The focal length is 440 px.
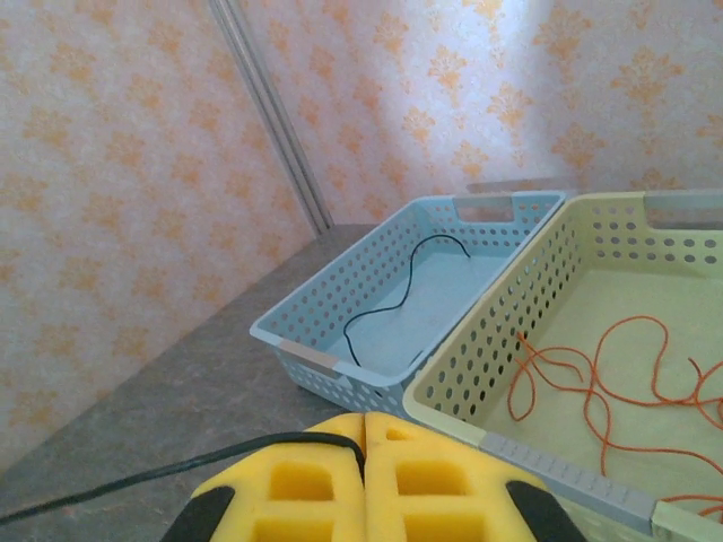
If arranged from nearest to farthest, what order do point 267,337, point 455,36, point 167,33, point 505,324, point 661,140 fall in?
point 505,324 < point 267,337 < point 661,140 < point 455,36 < point 167,33

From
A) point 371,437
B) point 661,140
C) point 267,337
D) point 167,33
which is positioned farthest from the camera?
point 167,33

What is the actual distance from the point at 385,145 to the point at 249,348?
1.207 feet

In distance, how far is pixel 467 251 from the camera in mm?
571

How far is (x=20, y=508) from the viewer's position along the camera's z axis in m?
0.464

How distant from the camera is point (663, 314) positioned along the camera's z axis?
0.366 m

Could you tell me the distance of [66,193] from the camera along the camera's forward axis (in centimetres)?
59.5

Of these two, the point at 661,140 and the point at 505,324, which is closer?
the point at 505,324

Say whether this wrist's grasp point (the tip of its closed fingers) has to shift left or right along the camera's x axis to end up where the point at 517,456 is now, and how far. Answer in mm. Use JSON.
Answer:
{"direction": "right", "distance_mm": 75}

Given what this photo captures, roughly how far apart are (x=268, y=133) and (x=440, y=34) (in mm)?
381

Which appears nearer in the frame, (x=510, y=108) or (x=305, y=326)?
(x=305, y=326)

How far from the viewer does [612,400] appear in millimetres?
316

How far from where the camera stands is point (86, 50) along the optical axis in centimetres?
60.0

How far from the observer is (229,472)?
0.069m

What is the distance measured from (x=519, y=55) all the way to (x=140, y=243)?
57.8cm

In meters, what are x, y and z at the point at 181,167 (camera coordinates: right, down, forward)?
(-0.295, -0.159, 0.701)

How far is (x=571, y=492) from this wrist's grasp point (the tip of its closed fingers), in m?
0.156

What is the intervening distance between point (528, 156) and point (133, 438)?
57.6 cm

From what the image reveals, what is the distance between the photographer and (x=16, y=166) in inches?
21.88

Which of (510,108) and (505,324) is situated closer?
(505,324)

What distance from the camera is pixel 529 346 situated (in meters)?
0.374

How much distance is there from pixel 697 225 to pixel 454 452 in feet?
1.320

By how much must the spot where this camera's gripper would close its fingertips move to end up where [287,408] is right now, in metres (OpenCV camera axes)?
(-0.080, 0.107, 0.353)

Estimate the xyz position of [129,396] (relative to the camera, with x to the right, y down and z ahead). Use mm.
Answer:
(-316, 173, 584)

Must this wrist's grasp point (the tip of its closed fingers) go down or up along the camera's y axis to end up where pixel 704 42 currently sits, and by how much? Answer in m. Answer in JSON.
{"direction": "up", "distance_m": 0.234}

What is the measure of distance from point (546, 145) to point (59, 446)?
2.304ft

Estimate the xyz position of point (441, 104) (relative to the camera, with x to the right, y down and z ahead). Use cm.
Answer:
(10.0, -21.8, 58.9)
